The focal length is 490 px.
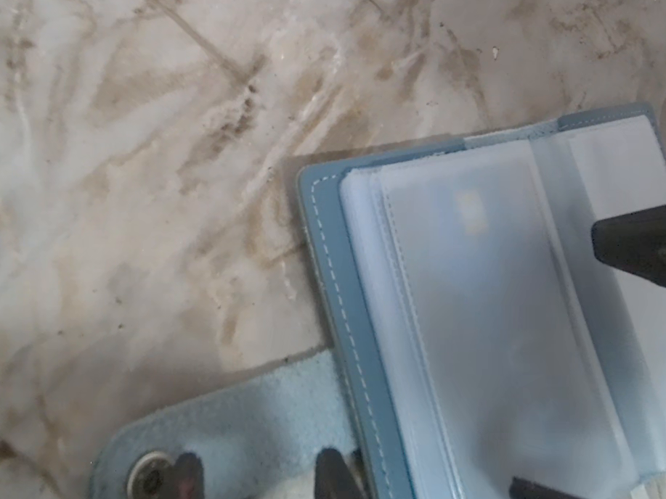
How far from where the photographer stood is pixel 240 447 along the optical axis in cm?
10.5

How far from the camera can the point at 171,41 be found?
11.1cm

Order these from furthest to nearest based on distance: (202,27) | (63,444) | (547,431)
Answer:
(547,431)
(202,27)
(63,444)

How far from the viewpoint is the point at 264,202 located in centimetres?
11.8

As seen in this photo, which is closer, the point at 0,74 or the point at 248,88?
the point at 0,74

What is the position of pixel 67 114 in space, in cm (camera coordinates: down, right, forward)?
(-2.7, -5.8, 9.6)

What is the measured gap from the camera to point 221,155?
114 millimetres

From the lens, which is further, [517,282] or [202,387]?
[517,282]

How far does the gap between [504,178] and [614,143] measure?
0.179ft

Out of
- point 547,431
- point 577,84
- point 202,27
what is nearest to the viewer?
point 202,27

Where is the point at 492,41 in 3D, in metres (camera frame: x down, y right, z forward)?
(-0.066, 0.052, 0.170)

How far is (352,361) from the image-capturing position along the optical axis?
0.116 m

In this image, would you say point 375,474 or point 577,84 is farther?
point 577,84

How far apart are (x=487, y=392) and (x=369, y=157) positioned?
62mm

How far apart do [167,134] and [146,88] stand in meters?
0.011

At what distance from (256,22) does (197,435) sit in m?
0.095

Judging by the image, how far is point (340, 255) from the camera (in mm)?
118

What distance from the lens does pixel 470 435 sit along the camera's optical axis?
0.128 m

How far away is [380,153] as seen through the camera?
0.433 feet

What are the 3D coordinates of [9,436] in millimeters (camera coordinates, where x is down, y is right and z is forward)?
(32, -60, 85)

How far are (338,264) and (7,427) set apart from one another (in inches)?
2.90

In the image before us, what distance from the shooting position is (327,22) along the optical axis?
0.446 ft

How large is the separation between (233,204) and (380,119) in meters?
0.051
